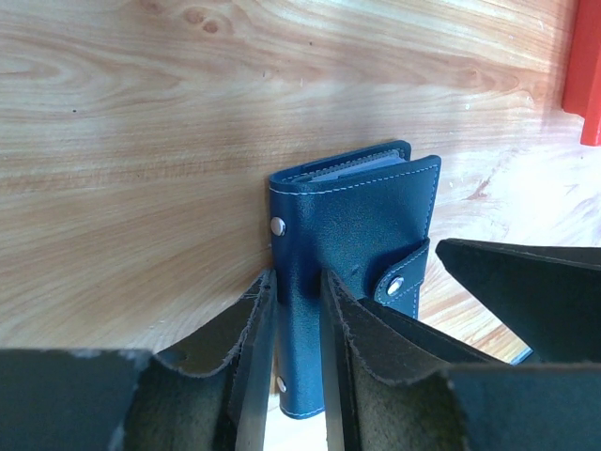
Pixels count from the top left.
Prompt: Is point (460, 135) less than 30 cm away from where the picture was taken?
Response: Yep.

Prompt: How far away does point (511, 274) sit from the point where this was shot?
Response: It's roughly 15.5 cm from the lens.

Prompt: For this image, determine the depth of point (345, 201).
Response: I'd say 14.2 cm.

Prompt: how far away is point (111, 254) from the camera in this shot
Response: I'd say 11.0 cm.

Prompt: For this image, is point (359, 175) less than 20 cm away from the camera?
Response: Yep.

